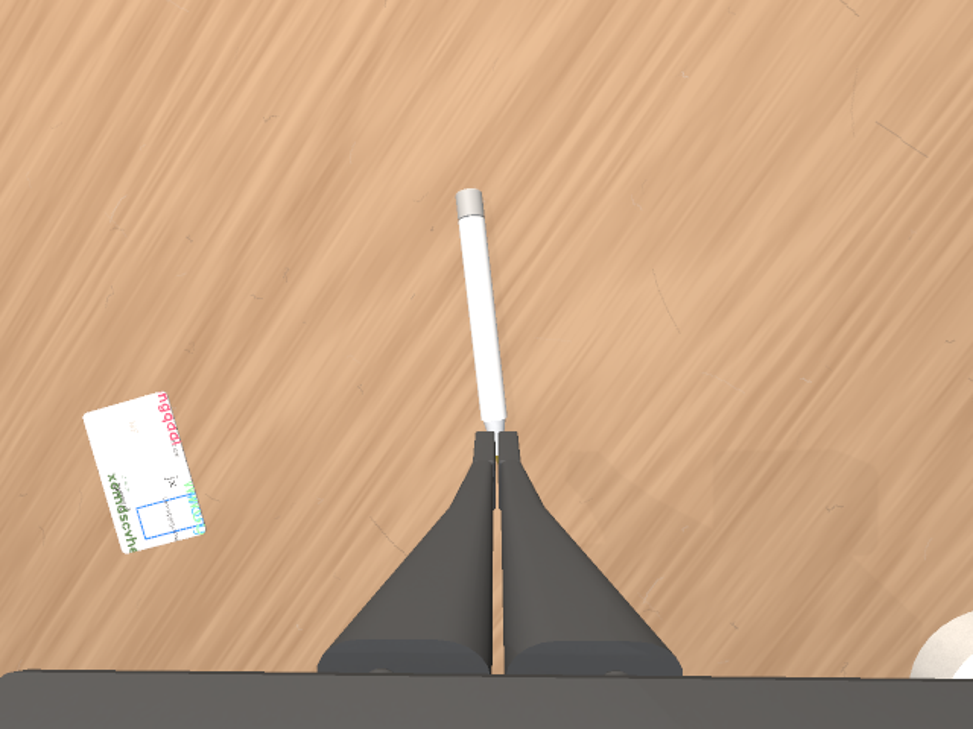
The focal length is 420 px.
[request] To aim the TCP right at the card, is that up or down in the image?
A. up B. down
[reply] B. down
[request] Report the horizontal and vertical correction that brings the gripper in line with the marker.
A. 0.01m left, 0.04m down B. 0.01m left, 0.04m up
[reply] B. 0.01m left, 0.04m up
[request] left or right of the gripper, the card?
A. right B. left
[reply] B. left
[request] lateral delta fingertips to the surface at (64,658)
A. 0.26m left B. 0.26m right
[reply] A. 0.26m left
[request] Find the gripper displacement, left-right and up-down in the camera view, that aligns it with the surface at (795,371).
A. 0.16m right, 0.01m up B. 0.16m left, 0.01m up
[reply] A. 0.16m right, 0.01m up
[request] What's the approach-axis offset to the card from the fingertips?
A. 0.05m B. 0.08m
[reply] B. 0.08m
